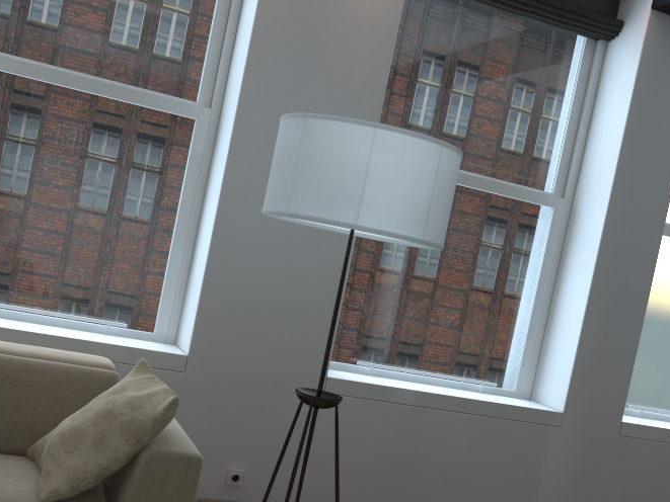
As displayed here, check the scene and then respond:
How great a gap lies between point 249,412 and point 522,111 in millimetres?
2276

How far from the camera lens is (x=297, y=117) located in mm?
3193

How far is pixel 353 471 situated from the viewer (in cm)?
445

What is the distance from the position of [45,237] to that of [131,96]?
78 centimetres

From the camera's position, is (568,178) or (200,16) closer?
(200,16)

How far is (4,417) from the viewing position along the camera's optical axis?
2.98 m

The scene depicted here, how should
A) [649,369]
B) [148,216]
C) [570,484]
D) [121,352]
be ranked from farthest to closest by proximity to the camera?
1. [649,369]
2. [570,484]
3. [148,216]
4. [121,352]

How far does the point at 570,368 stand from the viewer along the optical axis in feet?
16.0

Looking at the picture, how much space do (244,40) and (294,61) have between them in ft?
0.83

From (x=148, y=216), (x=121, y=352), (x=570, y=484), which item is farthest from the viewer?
(x=570, y=484)

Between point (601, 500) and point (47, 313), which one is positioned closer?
point (47, 313)

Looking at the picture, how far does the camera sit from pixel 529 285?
16.8 ft

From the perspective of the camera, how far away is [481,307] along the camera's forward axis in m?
5.02

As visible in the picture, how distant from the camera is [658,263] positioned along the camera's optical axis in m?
5.41

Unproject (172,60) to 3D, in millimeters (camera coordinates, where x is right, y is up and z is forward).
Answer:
(-783, 919, 4392)

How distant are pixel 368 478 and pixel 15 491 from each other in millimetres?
2219

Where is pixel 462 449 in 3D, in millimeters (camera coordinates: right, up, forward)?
(668, -1041, 4650)

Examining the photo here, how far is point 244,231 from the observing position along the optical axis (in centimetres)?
418

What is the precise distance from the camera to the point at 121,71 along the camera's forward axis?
431 cm

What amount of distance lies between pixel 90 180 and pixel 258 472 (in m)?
1.60

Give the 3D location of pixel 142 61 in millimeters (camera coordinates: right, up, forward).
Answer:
(-919, 905, 4344)

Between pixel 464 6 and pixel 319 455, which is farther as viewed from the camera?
pixel 464 6

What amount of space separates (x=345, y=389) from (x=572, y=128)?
2051 millimetres
